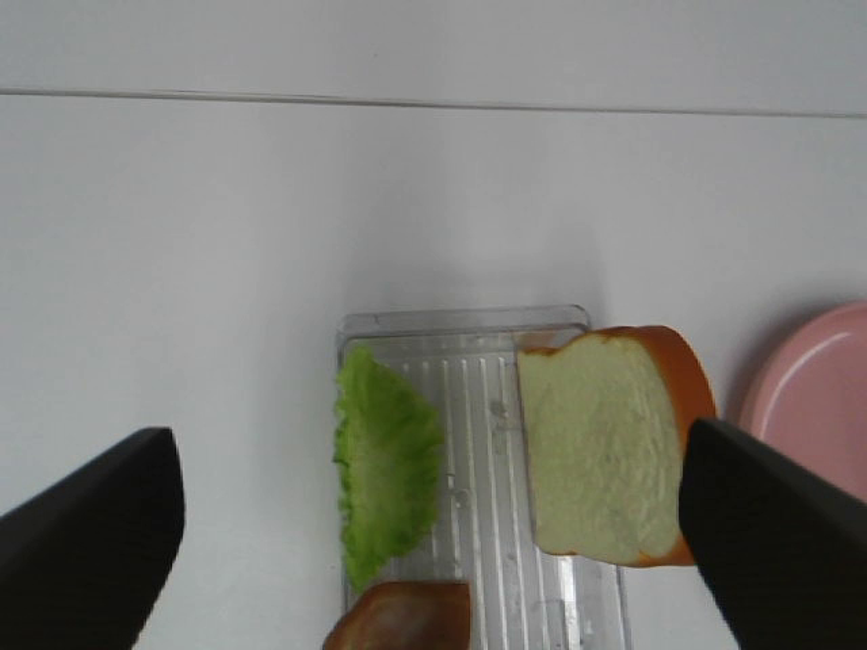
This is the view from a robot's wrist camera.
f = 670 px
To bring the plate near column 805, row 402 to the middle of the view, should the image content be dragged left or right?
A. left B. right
A.

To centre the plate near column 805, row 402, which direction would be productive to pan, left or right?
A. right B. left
A.

